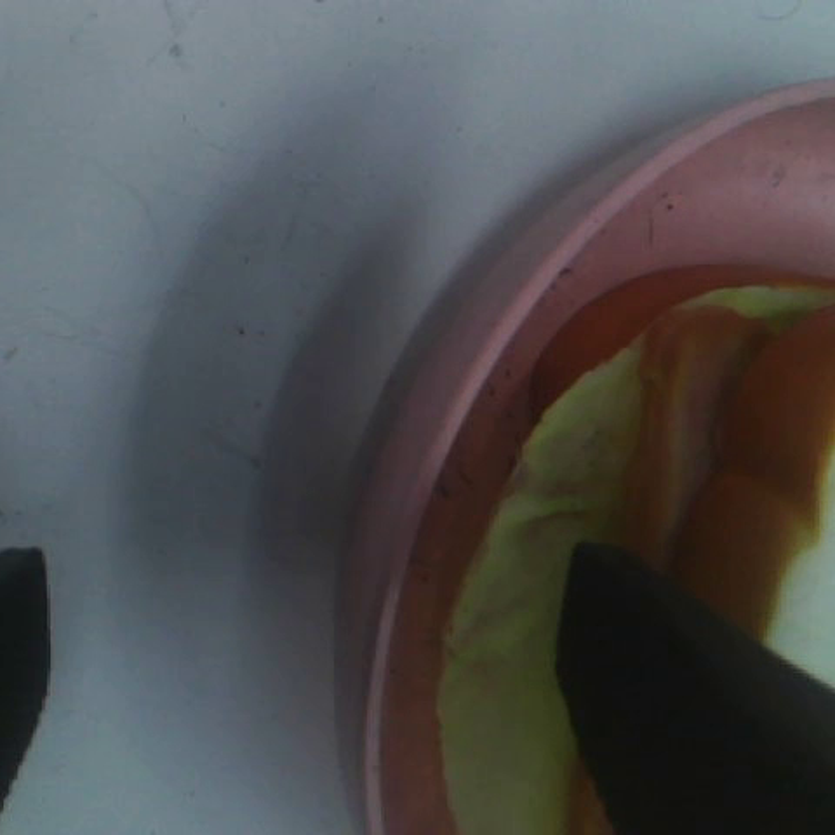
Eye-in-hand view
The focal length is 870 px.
In the left-right direction, the pink plate at column 480, row 435 is displaced from the claw by 3 cm to the right.
In the photo, the sandwich at column 515, row 592 is found to the right of the gripper.
The approach depth from the fingertips to the pink plate at column 480, row 435 is about 4 cm.
Looking down the gripper's axis, the fingertips are behind the sandwich at column 515, row 592 by 3 cm.
